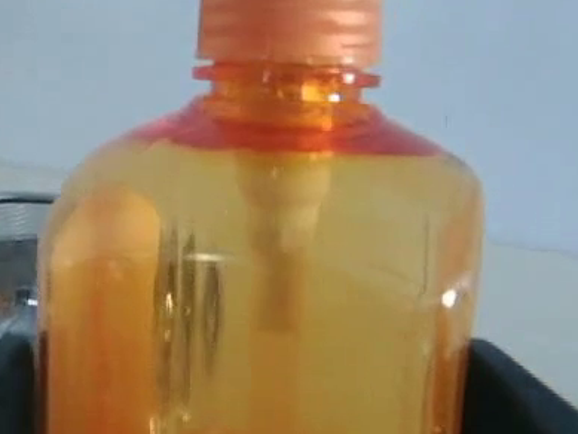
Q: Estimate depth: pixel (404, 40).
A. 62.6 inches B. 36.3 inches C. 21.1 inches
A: C
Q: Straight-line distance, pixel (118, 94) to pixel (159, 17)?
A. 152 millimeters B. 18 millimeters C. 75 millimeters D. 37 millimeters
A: C
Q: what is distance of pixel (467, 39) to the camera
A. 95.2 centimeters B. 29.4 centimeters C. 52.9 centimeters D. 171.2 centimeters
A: C
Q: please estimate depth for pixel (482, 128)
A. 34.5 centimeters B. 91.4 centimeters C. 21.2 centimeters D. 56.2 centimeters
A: D
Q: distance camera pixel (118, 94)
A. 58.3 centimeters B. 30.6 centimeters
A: A
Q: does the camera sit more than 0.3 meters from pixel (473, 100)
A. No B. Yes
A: B
